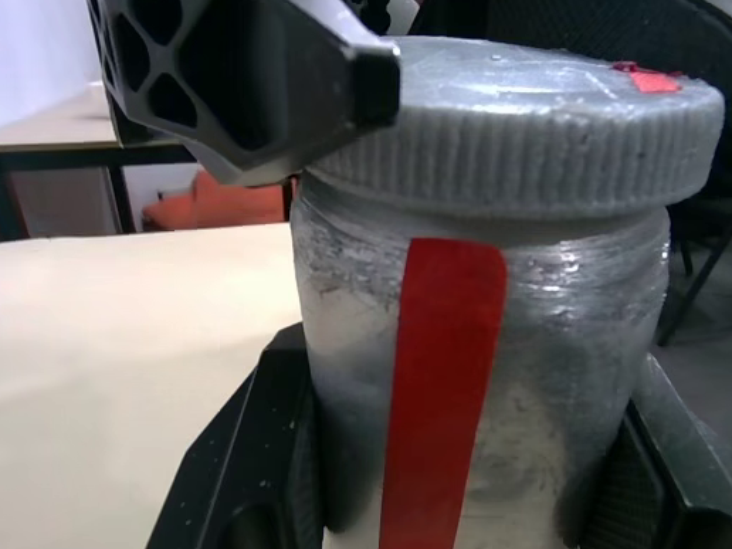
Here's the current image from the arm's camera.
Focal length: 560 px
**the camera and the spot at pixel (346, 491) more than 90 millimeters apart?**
No

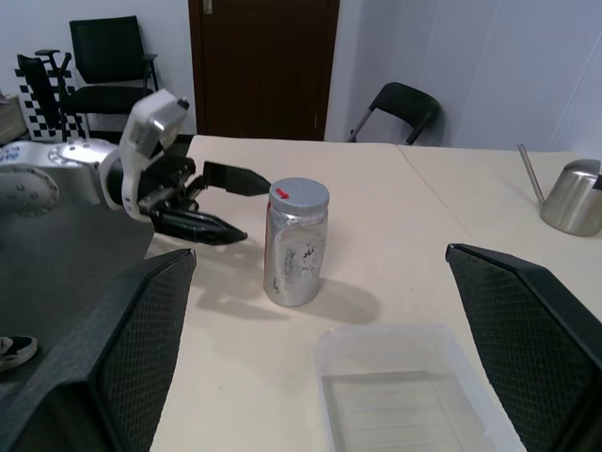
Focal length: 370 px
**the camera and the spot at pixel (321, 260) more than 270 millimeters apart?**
Yes

